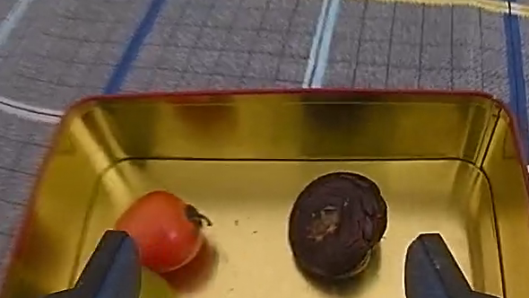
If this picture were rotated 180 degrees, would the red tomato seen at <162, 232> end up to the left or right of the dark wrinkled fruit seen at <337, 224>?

right

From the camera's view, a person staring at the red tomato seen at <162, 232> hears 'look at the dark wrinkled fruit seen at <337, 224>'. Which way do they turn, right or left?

right

